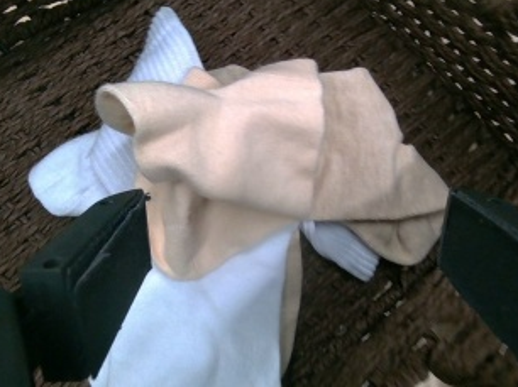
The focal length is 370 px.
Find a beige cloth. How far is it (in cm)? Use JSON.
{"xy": [270, 149], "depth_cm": 15.3}
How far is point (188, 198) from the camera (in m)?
0.156
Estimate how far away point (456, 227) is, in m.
0.085
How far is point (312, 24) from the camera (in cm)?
23.7
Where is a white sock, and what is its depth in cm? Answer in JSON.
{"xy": [337, 244], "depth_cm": 19.8}
